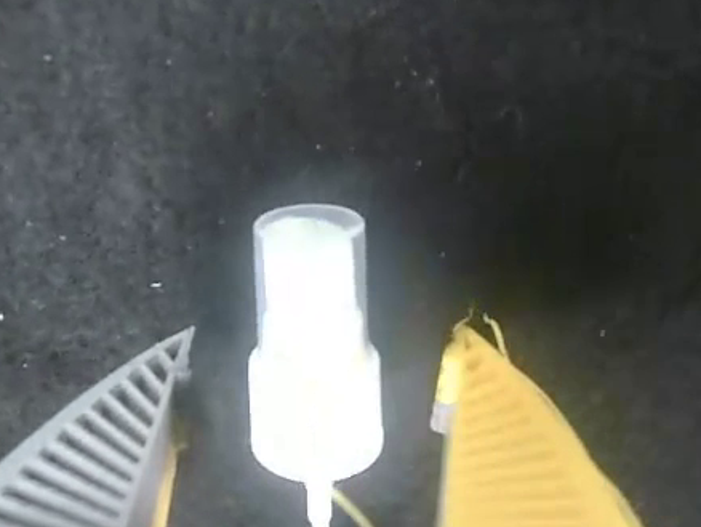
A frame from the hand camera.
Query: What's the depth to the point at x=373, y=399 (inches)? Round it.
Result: 4 in.
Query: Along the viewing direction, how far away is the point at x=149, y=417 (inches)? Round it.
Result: 4 in.
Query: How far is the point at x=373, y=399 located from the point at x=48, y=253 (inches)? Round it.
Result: 2 in.
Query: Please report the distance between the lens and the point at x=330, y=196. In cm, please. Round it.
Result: 12 cm.
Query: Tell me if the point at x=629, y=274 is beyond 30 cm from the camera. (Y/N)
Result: N.
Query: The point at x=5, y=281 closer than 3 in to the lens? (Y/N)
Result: N.
